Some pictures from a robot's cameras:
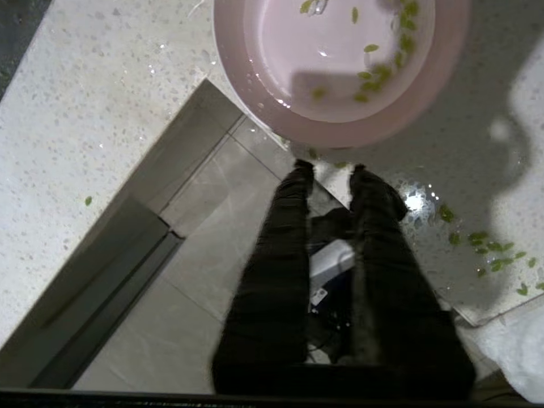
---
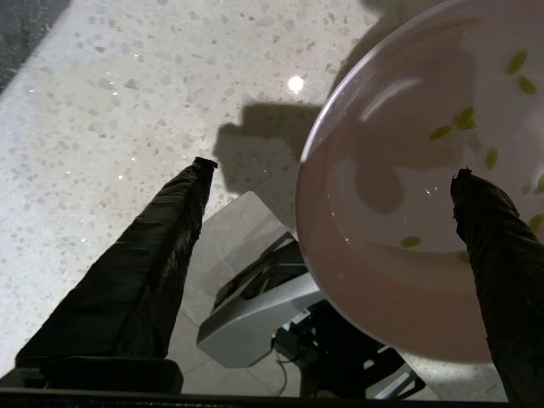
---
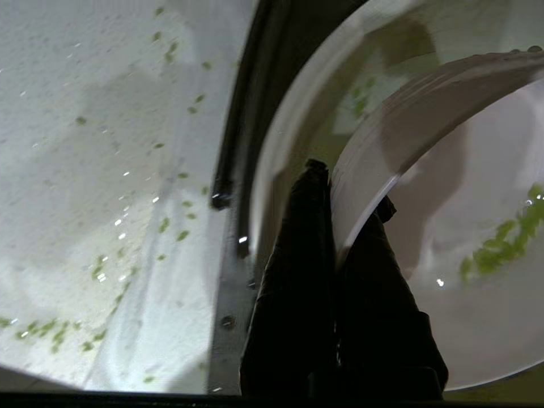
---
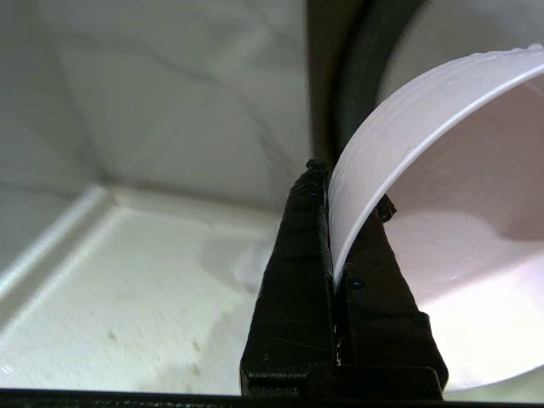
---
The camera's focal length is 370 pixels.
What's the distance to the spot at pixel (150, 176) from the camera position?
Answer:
57.3 centimeters
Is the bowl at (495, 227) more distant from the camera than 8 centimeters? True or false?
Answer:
true
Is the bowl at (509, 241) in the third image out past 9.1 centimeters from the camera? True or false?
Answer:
true
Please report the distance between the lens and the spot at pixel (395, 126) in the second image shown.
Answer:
13.7 centimeters
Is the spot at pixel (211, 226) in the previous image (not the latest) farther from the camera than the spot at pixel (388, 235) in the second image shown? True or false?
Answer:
true
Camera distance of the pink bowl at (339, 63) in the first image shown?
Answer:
22.0 centimeters
